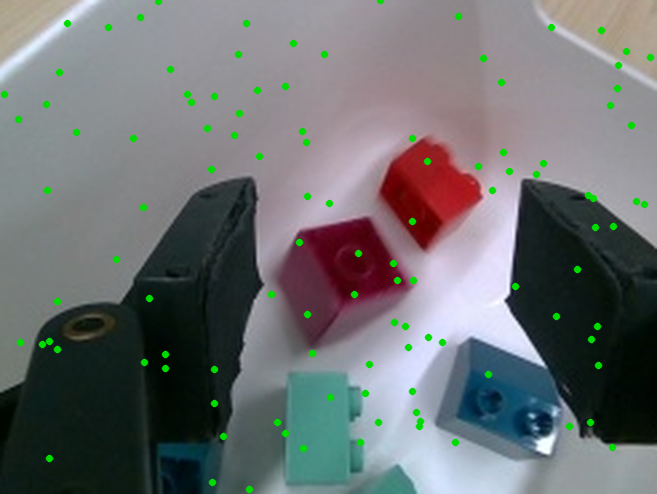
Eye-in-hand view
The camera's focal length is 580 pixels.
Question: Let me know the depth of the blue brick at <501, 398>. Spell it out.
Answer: eighteen centimetres

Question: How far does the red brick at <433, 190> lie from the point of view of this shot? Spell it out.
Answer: twenty-two centimetres

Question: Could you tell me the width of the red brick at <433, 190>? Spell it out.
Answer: three centimetres

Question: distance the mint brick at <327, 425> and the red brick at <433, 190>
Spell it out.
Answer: nine centimetres

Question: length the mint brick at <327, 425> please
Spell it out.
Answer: three centimetres

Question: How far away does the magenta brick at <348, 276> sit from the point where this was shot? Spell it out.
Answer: nineteen centimetres

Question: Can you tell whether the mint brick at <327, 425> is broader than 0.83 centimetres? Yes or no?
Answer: yes

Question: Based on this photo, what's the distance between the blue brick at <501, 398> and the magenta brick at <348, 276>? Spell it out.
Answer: six centimetres

